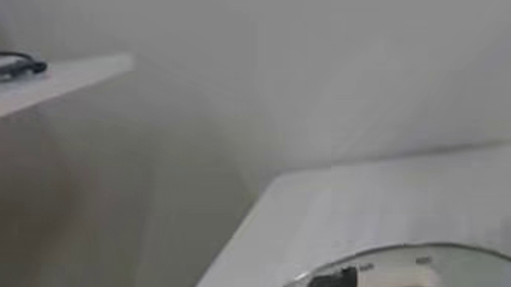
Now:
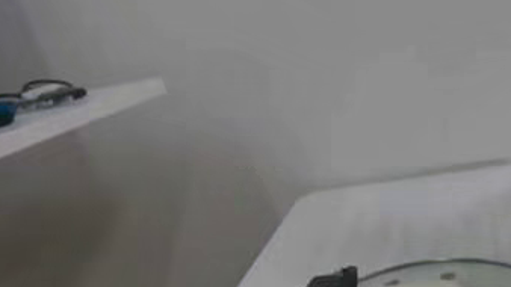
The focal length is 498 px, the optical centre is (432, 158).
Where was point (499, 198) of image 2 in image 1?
[475, 183]
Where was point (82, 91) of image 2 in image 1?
[42, 65]
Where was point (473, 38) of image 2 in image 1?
[453, 20]
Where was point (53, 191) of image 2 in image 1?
[14, 168]
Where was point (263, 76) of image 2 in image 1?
[237, 54]
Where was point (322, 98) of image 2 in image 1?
[298, 78]
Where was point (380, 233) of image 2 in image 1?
[355, 216]
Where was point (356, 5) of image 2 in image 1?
out of view
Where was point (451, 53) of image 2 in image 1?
[430, 35]
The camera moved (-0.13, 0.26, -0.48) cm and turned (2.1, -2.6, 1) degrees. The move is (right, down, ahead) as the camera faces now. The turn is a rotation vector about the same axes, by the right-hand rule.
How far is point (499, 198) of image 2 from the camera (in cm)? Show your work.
In image 1: (475, 183)
Lens distortion: small
Without the rotation = (475, 183) rotated by (-2.1, 2.6, -1) degrees = (499, 201)
Parallax in y = 201 - 198 = 3 px, too small to triangulate
Depth by eye ~ 62.1 cm
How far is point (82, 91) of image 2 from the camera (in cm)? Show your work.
In image 1: (42, 65)
Lens distortion: too large to triangulate
Depth by eye ~ 56.2 cm
